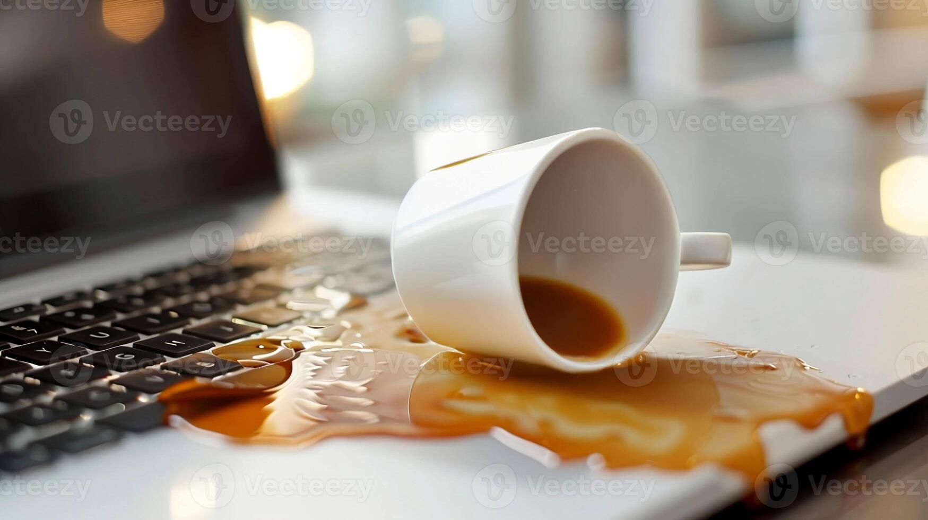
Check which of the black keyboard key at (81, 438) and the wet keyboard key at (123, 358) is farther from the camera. The wet keyboard key, by depth.
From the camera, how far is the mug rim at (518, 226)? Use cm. About 31.1 centimeters.
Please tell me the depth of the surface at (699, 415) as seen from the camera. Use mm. Estimated at 304 millimeters.
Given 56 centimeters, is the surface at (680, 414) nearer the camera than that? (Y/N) Y
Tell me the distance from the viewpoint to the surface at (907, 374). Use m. Roughly 0.316 meters.
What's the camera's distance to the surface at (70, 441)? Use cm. Estimated at 30.2 centimeters.
